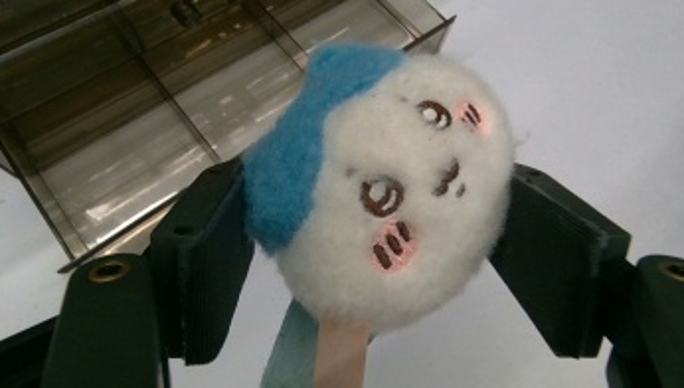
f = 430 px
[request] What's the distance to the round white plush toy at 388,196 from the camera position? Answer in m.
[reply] Its depth is about 0.072 meters.
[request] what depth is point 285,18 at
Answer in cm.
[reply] Roughly 25.9 centimeters from the viewpoint.
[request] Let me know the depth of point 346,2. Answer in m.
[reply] 0.271 meters.
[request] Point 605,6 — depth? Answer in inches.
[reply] 11.5 inches, roughly.
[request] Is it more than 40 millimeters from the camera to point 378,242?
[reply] Yes
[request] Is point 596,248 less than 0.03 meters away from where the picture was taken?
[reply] No
